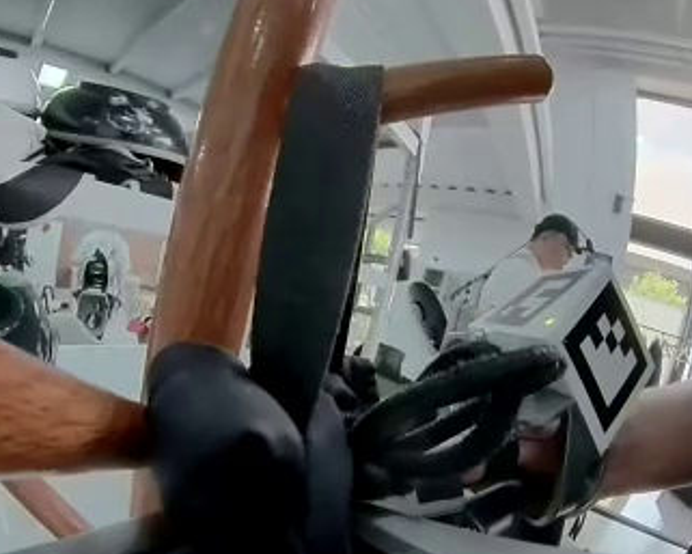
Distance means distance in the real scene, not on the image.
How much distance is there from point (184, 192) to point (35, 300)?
760 millimetres

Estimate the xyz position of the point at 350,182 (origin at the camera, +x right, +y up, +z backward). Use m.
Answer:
(0.002, 0.027, -0.094)

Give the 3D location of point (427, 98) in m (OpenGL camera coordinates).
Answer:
(0.033, 0.070, -0.124)

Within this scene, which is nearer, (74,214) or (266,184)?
(266,184)

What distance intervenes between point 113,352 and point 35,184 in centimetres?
82.9

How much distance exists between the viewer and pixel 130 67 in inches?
31.44

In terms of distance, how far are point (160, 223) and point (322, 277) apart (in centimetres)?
43.5

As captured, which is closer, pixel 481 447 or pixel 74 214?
pixel 481 447

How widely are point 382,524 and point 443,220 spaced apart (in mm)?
4584

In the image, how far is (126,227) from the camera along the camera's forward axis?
1.275 ft

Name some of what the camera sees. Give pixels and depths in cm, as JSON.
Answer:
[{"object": "side peg", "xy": [460, 87], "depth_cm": 12.5}, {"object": "backpack", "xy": [231, 440], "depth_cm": 6.4}, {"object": "flat strap", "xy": [317, 203], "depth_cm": 9.2}]

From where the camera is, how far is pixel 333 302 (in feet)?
0.289

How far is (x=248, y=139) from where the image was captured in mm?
114

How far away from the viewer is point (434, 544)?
0.212 ft

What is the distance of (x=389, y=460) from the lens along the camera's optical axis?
0.092 metres

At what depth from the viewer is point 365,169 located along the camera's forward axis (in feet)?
0.312

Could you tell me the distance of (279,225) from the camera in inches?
3.59

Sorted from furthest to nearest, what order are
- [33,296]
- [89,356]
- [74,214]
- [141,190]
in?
[89,356], [33,296], [141,190], [74,214]
